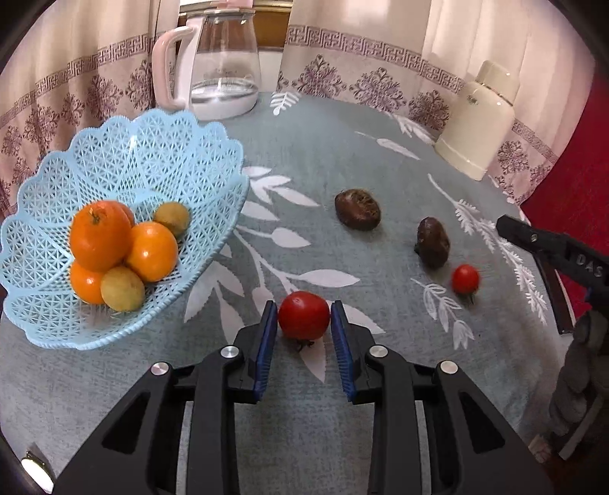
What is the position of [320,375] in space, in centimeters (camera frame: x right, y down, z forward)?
(1.0, 7.2, 12.0)

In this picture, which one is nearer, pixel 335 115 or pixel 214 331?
pixel 214 331

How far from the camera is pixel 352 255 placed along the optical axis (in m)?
0.181

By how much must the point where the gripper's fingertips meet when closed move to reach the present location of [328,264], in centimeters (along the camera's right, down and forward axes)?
(1.9, -2.4, 4.1)

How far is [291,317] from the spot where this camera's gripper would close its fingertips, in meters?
0.023

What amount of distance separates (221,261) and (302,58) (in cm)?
47.9

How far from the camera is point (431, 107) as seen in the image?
0.495 m

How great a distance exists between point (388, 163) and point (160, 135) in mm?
276

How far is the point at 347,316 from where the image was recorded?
0.147 meters

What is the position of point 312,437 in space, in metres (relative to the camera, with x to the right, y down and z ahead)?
(0.005, 0.099, 0.095)

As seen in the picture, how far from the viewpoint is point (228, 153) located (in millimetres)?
162

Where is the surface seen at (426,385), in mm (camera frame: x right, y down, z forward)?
(42, 46, 61)

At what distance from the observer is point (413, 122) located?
17.78 inches

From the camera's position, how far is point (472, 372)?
0.417 feet

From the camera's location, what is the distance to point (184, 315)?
128 mm

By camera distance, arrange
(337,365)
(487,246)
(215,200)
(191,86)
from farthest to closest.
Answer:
(191,86) > (487,246) > (215,200) > (337,365)

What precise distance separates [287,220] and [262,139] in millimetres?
146

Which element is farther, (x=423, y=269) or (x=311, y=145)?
(x=311, y=145)

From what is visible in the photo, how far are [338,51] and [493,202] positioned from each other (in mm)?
464

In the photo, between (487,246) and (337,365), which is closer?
(337,365)

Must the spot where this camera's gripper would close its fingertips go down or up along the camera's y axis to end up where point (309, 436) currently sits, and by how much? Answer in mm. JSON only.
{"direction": "down", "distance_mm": 64}

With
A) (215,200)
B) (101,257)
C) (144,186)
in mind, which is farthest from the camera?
(144,186)

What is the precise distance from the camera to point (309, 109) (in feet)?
1.215

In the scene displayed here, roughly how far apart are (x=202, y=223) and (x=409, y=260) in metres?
0.169

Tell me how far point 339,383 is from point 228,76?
493mm

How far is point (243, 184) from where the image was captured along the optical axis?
0.137 meters

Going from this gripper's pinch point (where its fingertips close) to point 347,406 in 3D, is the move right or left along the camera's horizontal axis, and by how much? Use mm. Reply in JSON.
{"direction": "right", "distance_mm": 25}
